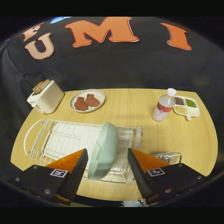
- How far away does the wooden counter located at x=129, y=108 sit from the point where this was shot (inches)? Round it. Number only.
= 18
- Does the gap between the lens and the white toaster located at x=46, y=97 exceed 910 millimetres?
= No.
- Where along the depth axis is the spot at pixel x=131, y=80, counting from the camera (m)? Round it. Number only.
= 0.53
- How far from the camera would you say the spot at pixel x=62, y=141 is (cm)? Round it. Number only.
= 36
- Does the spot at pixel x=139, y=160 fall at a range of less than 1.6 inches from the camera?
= No.
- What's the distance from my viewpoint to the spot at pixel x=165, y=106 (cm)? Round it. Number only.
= 29
